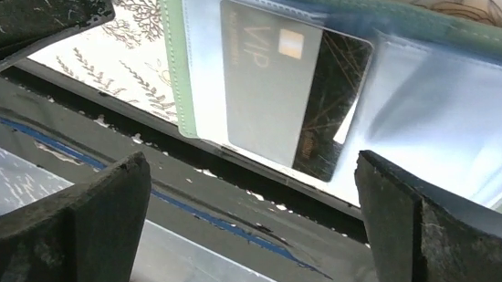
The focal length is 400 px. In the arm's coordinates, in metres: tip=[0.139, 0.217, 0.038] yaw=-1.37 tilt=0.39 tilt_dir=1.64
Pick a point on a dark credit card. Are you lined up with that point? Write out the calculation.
Dark credit card: pixel (295, 64)
Spot straight below the gripper: (277, 110)
Error right in the picture ≈ 0.007 m
Error up in the picture ≈ 0.027 m
Picture right, in the arm's axes = (cos(yaw), sin(yaw)) = (cos(-1.37), sin(-1.37)) = (0.199, -0.980)
Picture up, in the arm's axes = (-sin(yaw), cos(yaw)) = (0.980, 0.199)
Move = error right * picture right + error up * picture up = 0.007 * (0.199, -0.980) + 0.027 * (0.980, 0.199) = (0.028, -0.001) m
Goal = tip + move = (0.139, 0.217) + (0.028, -0.001) = (0.167, 0.216) m
Distance to move = sqrt(0.028^2 + (-0.001)^2) = 0.028 m
Lined up (within 0.02 m)? 0.028 >= 0.02, so no
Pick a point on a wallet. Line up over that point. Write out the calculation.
Wallet: pixel (322, 74)
Spot straight below the gripper: (277, 110)
Error right in the picture ≈ 0.017 m
Error up in the picture ≈ 0.026 m
Picture right, in the arm's axes = (cos(yaw), sin(yaw)) = (cos(-1.37), sin(-1.37)) = (0.199, -0.980)
Picture up, in the arm's axes = (-sin(yaw), cos(yaw)) = (0.980, 0.199)
Move = error right * picture right + error up * picture up = 0.017 * (0.199, -0.980) + 0.026 * (0.980, 0.199) = (0.029, -0.011) m
Goal = tip + move = (0.139, 0.217) + (0.029, -0.011) = (0.168, 0.206) m
Distance to move = sqrt(0.029^2 + (-0.011)^2) = 0.031 m
Lined up before moving (within 0.02 m)? 0.031 >= 0.02, so no
